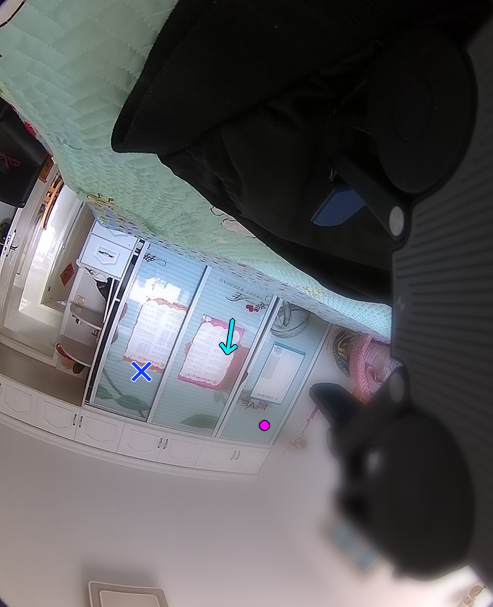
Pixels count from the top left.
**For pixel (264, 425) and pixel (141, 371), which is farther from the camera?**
Pixel (264, 425)

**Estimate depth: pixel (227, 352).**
Roughly 2.55 m

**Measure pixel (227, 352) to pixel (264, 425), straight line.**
Roughly 0.99 m

